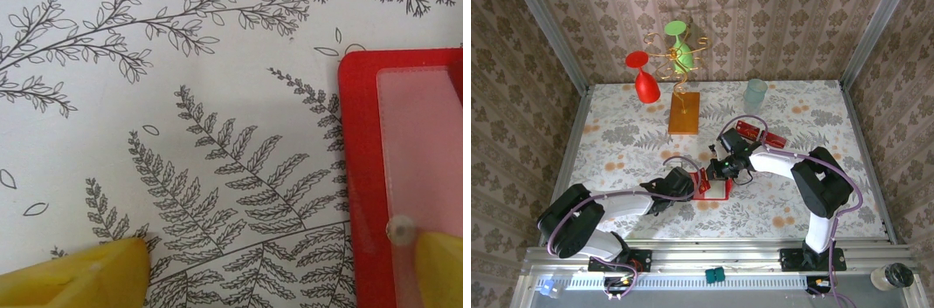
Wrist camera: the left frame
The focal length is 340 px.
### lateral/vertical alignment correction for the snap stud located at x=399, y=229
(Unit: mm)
right by 34 / up by 2

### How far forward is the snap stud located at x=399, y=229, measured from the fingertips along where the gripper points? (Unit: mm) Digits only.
6

